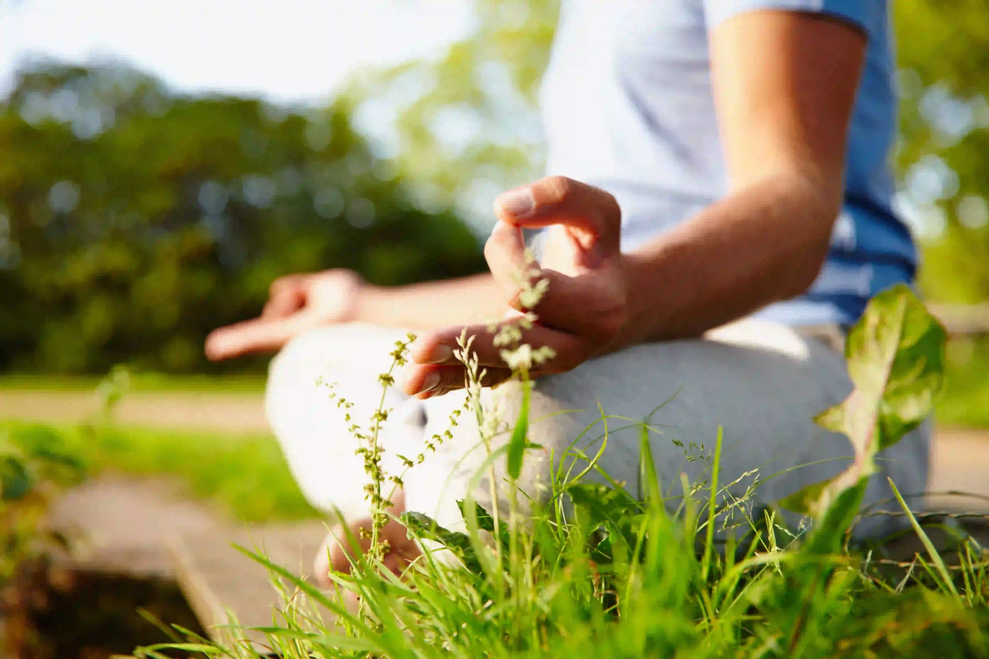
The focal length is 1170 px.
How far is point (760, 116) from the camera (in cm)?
89.4
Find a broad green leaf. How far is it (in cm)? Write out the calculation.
Pixel: (881, 387)
Edges: (820, 516), (921, 302)
Span in the image = √((921 − 820)² + (516 − 302)²) = 237 px
Actual span ≈ 14.0 cm
Distance = focal length × actual span / span in the image = 1170 × 14.0 / 237 = 69.1 cm
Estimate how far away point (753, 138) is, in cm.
89.5
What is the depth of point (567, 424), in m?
0.76
